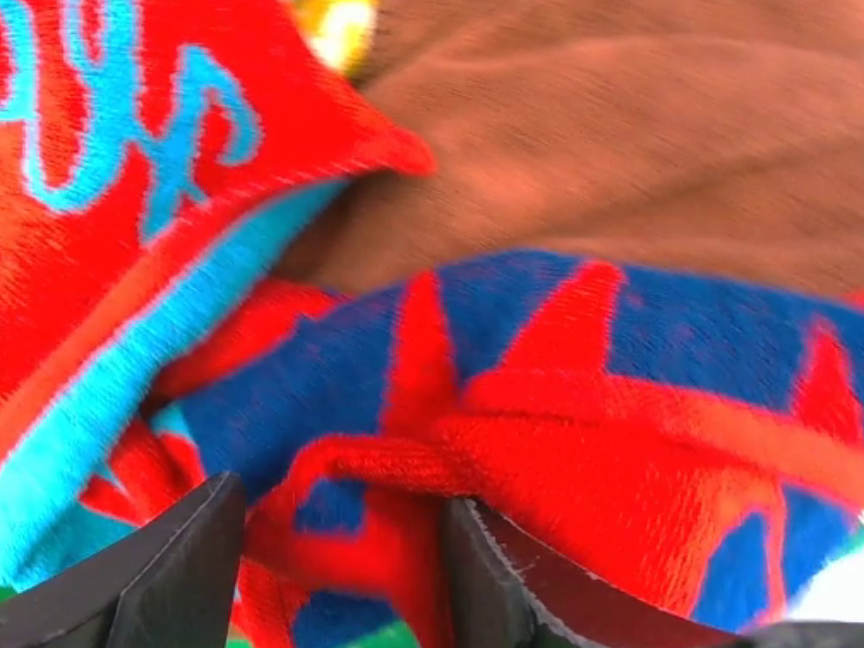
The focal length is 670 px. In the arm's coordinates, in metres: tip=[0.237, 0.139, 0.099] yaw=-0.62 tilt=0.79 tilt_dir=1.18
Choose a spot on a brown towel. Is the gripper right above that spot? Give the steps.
Brown towel: pixel (686, 117)
Where the gripper would land: (339, 491)
Gap right in the picture ≈ 0.075 m
Gap up in the picture ≈ 0.084 m
Picture right, in the arm's axes = (cos(yaw), sin(yaw)) = (cos(-0.62), sin(-0.62)) = (0.814, -0.581)
Picture up, in the arm's axes = (-sin(yaw), cos(yaw)) = (0.581, 0.814)
Move = gap right · picture right + gap up · picture up = 0.075 · (0.814, -0.581) + 0.084 · (0.581, 0.814) = (0.110, 0.025) m
New position = tip + move = (0.237, 0.139) + (0.110, 0.025) = (0.347, 0.164) m
Length of the move = √(0.110² + 0.025²) = 0.113 m
Lined up (within 0.02 m)? 0.113 ≥ 0.02, so no
